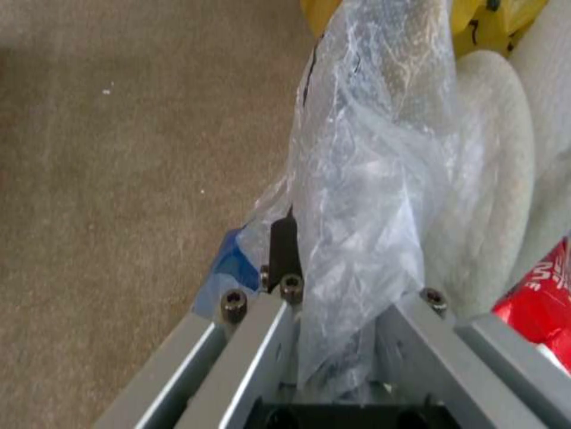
Prompt: Looking at this photo, what's the depth of the surface at (150, 300), in centimeters? Answer in JSON.
Response: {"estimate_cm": 38.2}

Prompt: How far from the camera would you say the surface at (333, 376) is, in centimeters? Answer in JSON.
Response: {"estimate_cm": 9.4}

Prompt: Work out how far the surface at (106, 237) is from the camera's viewpoint. [centimeters] Answer in JSON.
Response: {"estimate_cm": 40.6}

Prompt: How far does the surface at (448, 339) sit from the surface at (106, 237), in centimeters? Answer in JSON.
Response: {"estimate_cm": 44.2}

